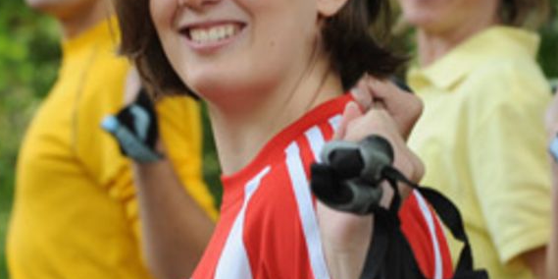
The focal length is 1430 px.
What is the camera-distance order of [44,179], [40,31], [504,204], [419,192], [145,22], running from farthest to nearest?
[40,31]
[44,179]
[504,204]
[145,22]
[419,192]

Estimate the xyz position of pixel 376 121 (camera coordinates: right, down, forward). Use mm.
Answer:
(107, -20, 1586)

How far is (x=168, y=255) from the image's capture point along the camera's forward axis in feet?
10.9

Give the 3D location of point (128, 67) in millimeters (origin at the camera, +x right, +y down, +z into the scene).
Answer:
(-373, -179, 3566)

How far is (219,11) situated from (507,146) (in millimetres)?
1316

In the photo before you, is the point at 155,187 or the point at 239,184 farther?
the point at 155,187

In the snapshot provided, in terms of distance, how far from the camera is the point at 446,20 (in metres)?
3.43

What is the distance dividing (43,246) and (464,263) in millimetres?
2162

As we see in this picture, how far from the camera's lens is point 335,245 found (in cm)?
154

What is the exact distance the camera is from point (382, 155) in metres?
1.48

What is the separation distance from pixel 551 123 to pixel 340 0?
4.11 ft

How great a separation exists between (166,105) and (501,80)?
0.84 m

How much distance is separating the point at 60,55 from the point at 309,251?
7.74m

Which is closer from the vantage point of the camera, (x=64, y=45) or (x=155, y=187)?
(x=155, y=187)

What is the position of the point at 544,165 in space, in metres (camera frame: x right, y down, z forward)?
(0.57, 0.06, 3.06)

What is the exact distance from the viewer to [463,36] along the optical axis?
3451 mm

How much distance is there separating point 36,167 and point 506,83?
4.07 ft

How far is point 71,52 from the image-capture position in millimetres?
3902

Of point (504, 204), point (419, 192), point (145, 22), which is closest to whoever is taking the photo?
point (419, 192)

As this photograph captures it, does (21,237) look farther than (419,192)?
Yes

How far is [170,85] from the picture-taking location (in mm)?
2165

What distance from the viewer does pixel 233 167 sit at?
1.93 metres

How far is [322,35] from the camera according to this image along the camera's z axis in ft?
6.24
